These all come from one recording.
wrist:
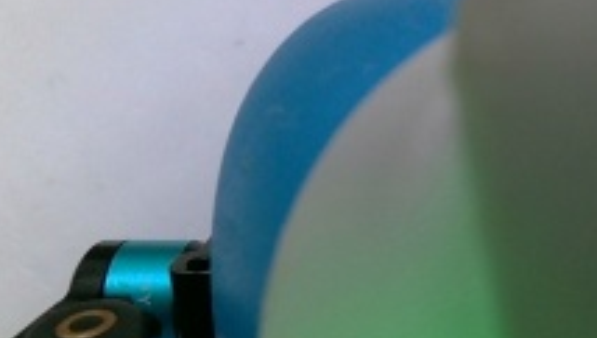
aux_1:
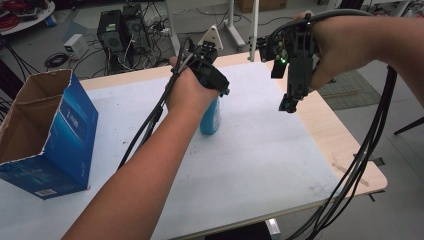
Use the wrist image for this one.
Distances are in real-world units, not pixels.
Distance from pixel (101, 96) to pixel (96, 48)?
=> 1.8 cm.
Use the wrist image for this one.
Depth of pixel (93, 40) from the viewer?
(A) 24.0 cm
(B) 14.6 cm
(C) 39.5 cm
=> A
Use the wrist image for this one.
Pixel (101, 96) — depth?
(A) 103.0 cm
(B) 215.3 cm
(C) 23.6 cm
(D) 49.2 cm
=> C
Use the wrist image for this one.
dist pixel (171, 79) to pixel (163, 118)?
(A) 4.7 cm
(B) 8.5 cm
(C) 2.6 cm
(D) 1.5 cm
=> D
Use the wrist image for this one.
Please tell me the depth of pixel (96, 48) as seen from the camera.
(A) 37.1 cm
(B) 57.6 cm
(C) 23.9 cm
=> C
